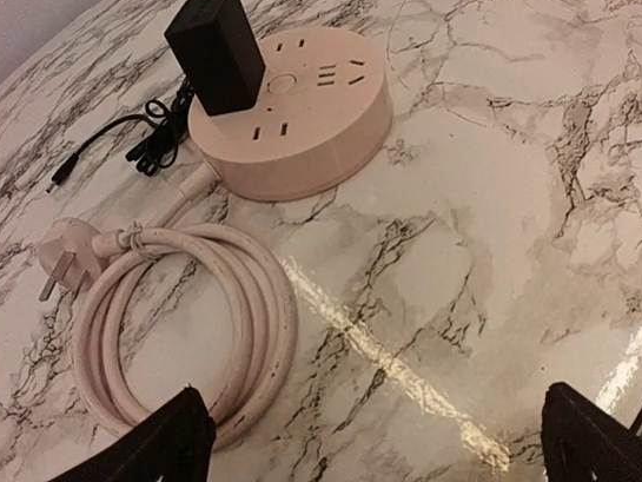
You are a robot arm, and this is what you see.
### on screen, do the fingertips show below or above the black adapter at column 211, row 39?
below

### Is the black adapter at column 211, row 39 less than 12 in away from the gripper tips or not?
yes

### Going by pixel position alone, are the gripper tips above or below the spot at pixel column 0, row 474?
above

